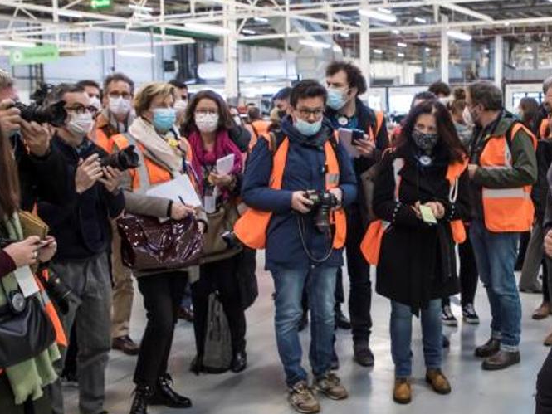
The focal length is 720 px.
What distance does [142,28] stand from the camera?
700 inches

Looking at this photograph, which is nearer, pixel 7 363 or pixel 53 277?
pixel 7 363

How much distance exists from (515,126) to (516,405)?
4.97ft

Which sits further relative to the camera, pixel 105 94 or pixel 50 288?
pixel 105 94

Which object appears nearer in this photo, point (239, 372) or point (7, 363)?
point (7, 363)

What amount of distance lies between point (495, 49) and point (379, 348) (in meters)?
23.9

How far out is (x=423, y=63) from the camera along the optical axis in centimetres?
3170

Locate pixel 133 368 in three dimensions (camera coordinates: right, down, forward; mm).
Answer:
(-810, 929, 4212)

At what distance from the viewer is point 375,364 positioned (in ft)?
13.4

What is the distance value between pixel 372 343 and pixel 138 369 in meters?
1.63

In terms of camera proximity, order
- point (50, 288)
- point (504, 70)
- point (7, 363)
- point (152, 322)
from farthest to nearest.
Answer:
point (504, 70) > point (152, 322) > point (50, 288) > point (7, 363)

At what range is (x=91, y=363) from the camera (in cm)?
319

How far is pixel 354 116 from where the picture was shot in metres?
4.04

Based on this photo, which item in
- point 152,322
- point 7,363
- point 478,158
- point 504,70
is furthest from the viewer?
point 504,70

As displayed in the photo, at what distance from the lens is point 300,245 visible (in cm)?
340

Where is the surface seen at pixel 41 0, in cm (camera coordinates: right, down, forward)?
(-616, -549, 1979)

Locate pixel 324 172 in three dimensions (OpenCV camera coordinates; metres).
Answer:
(0.24, -0.17, 3.54)

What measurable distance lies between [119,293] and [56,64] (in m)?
24.0

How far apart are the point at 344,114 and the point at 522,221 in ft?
3.77

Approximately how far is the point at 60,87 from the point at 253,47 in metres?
28.6

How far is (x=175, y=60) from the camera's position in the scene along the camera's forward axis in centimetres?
2904

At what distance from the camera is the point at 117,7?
1825cm

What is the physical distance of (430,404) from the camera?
11.3 feet
